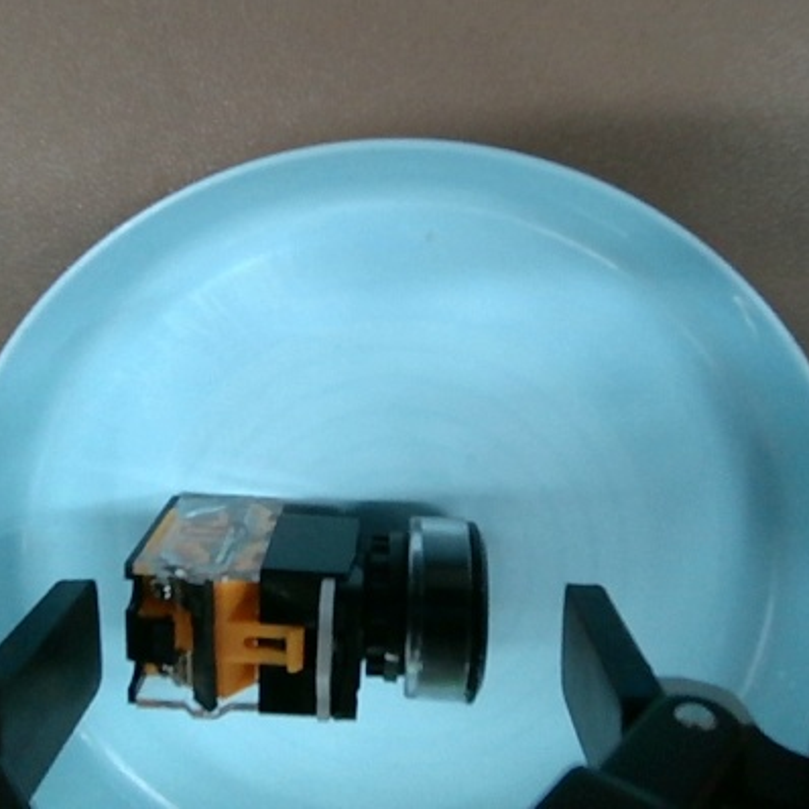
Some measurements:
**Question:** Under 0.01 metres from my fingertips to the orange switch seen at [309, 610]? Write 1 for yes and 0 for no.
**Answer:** 0

